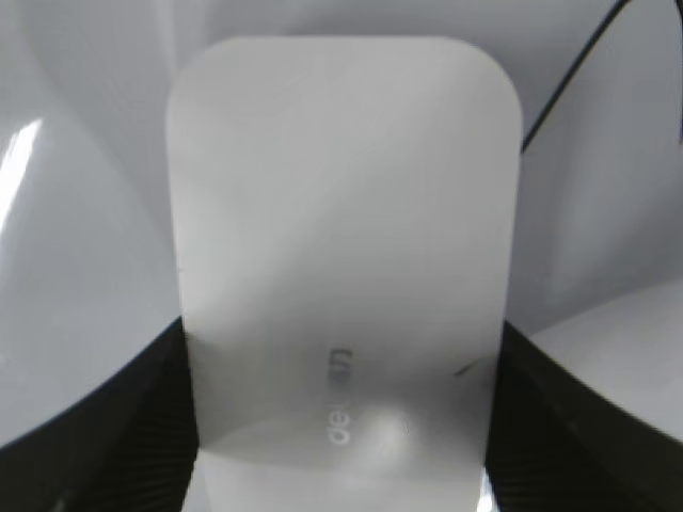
distance between the spot at x=219, y=76 and the spot at x=434, y=413 (cm) ... 7.4
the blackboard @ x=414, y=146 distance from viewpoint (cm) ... Blackboard not found
the spot at x=78, y=106 camera distance (cm) ... 12.1
the thin black stroke @ x=566, y=75 camera distance (cm) ... 10.3
